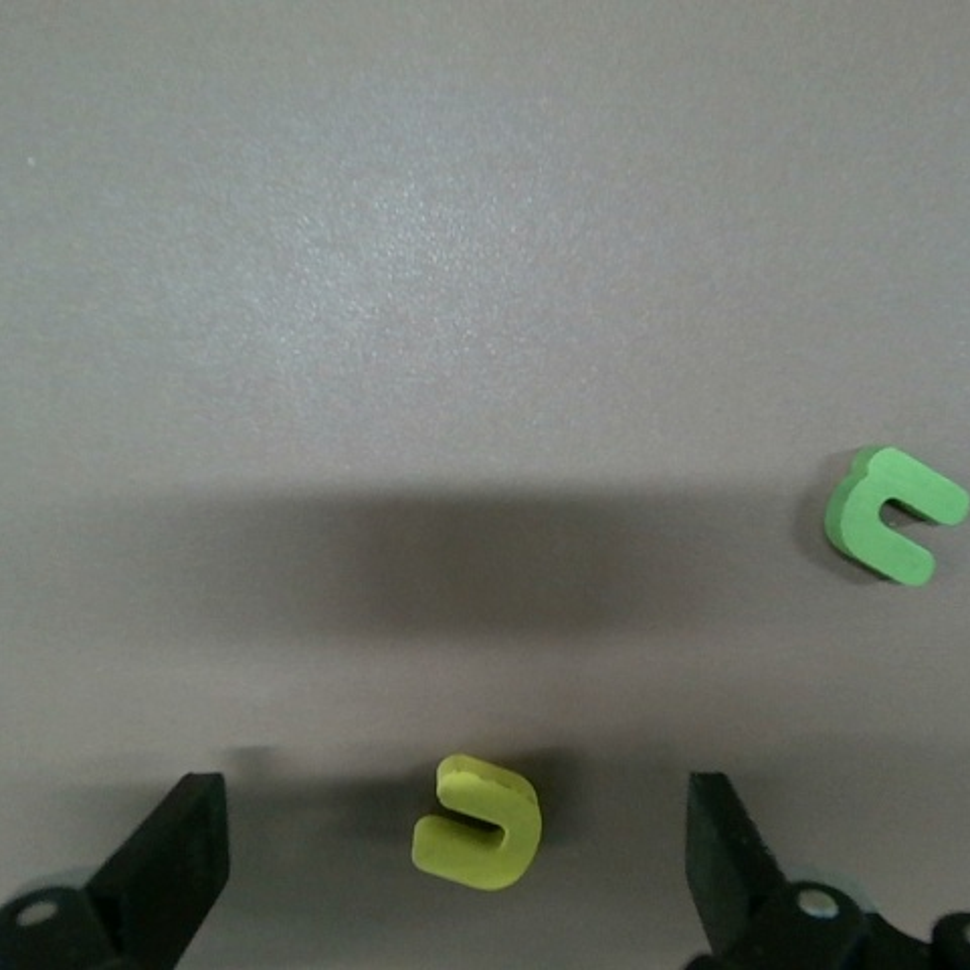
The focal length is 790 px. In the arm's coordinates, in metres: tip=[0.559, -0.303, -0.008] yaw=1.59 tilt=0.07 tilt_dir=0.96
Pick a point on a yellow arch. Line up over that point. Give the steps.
Yellow arch: at (475, 821)
Going straight down, the gripper lands at: (458, 789)
Gap right in the picture ≈ 0.004 m
Gap up in the picture ≈ -0.007 m
Picture right, in the arm's axes = (cos(yaw), sin(yaw)) = (cos(1.59), sin(1.59)) = (-0.019, 1.000)
Picture up, in the arm's axes = (-sin(yaw), cos(yaw)) = (-1.000, -0.019)
Move = gap right × picture right + gap up × picture up = 0.004 × (-0.019, 1.000) + (-0.007) × (-1.000, -0.019) = (0.007, 0.004) m
Target = tip + move = (0.559, -0.303) + (0.007, 0.004) = (0.566, -0.299) m
Distance to move = √(0.007² + 0.004²) = 0.008 m
Lined up already (within 0.02 m)? 0.008 < 0.02, so yes
